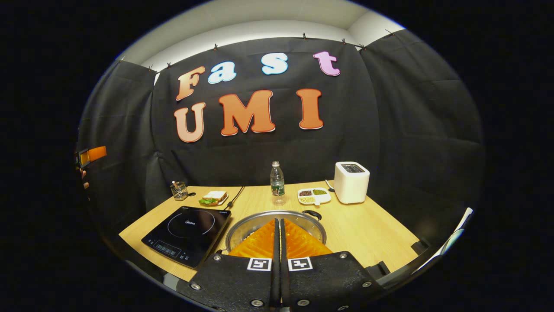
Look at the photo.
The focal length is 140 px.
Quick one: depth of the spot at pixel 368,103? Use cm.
About 78.8 centimeters from the camera.

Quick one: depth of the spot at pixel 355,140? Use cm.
About 85.4 centimeters from the camera.

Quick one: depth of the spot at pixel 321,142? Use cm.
About 87.0 centimeters from the camera.

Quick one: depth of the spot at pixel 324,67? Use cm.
About 75.1 centimeters from the camera.

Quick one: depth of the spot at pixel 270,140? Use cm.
About 86.8 centimeters from the camera.

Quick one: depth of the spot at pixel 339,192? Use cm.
About 56.1 centimeters from the camera.

